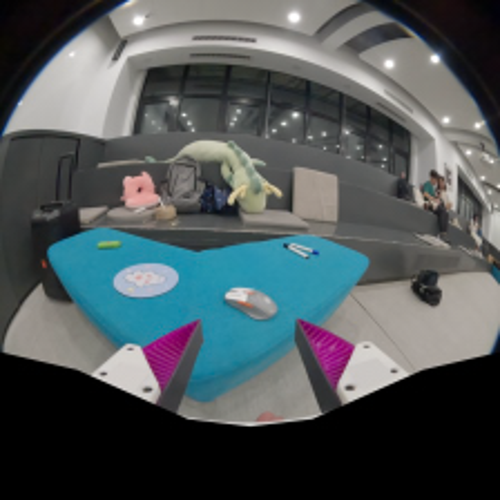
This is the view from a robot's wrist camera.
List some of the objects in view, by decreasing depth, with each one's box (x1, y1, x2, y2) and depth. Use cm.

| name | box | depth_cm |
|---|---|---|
| beige cushion | [292, 167, 339, 223] | 163.8 |
| dark blue bag | [201, 183, 237, 214] | 141.3 |
| pink plush toy | [121, 172, 161, 208] | 135.3 |
| beige cushion | [239, 210, 308, 230] | 134.0 |
| gray backpack | [161, 156, 205, 214] | 133.6 |
| green dragon plush toy | [165, 141, 281, 214] | 128.7 |
| beige cushion | [107, 208, 156, 223] | 108.0 |
| beige cushion | [78, 205, 109, 223] | 104.9 |
| round blue mouse pad | [114, 263, 179, 299] | 49.5 |
| white computer mouse | [225, 288, 277, 319] | 41.4 |

